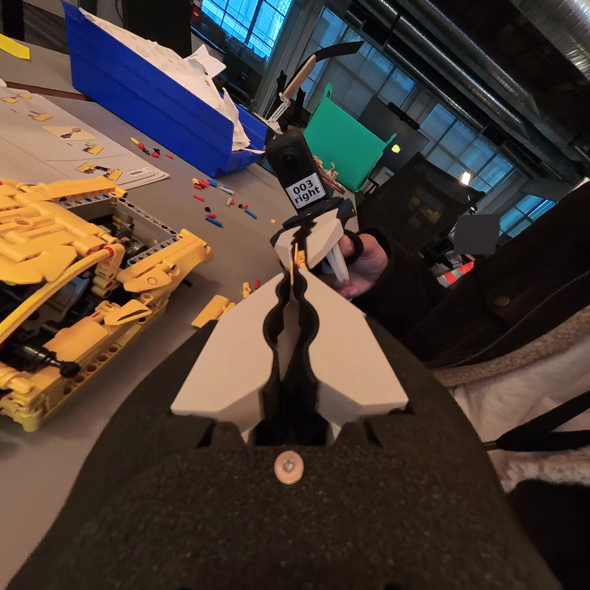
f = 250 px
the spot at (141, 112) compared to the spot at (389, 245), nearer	the spot at (389, 245)
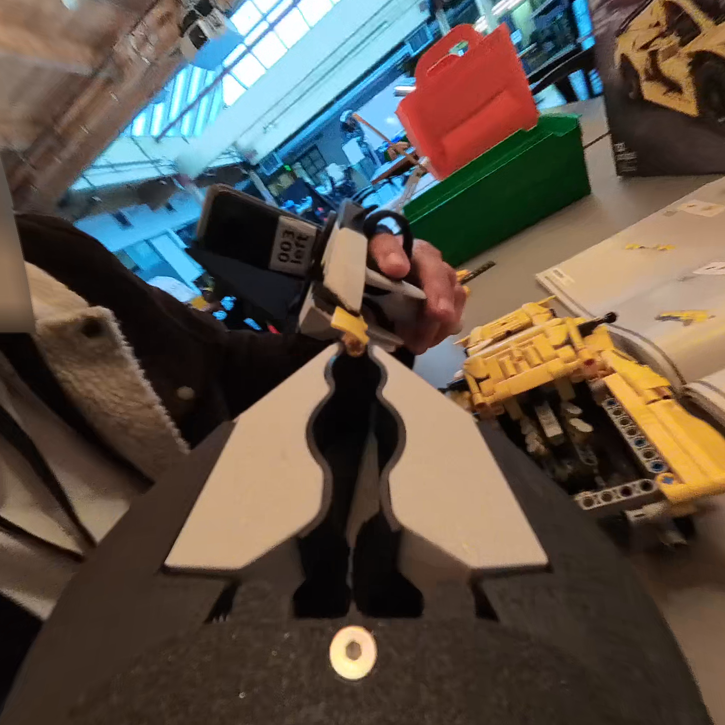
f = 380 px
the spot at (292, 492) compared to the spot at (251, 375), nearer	the spot at (292, 492)
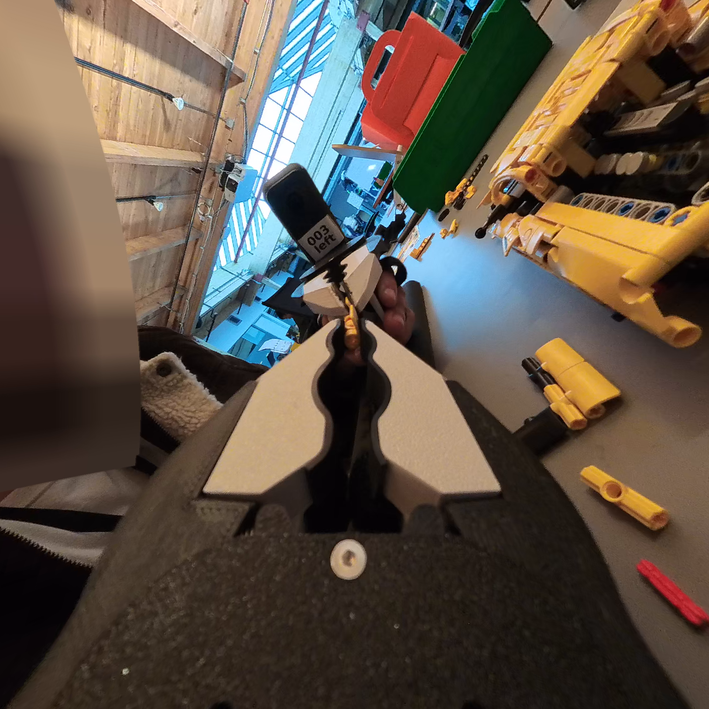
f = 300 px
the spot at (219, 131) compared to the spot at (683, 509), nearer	the spot at (683, 509)
